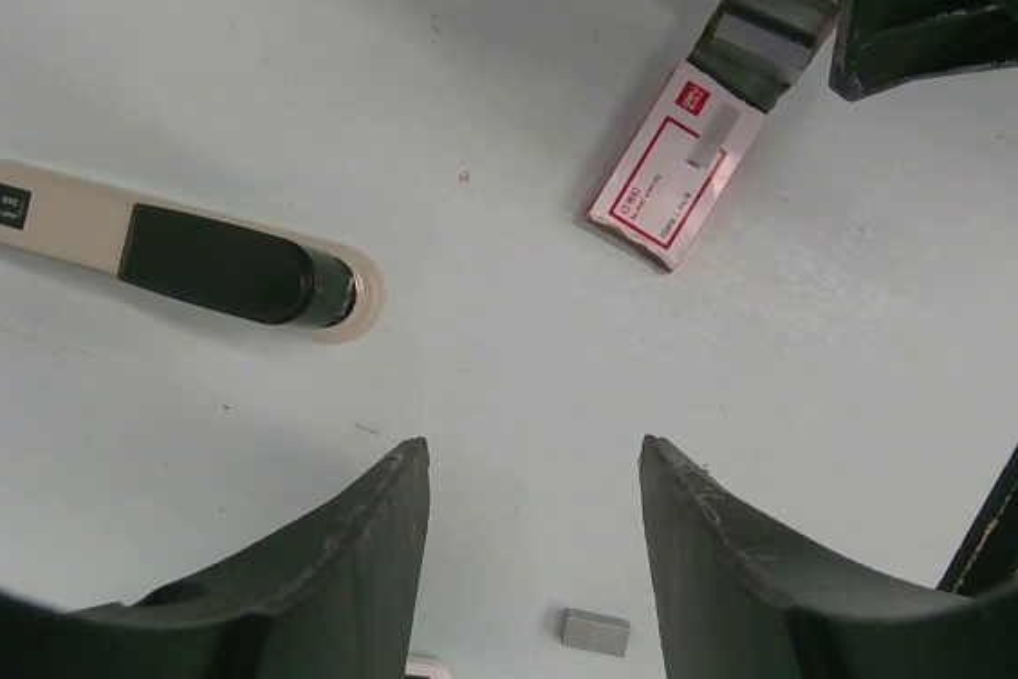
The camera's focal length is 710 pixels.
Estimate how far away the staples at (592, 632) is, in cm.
28.6
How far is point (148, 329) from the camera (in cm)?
27.5
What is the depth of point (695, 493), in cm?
10.8
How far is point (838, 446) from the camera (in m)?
0.279
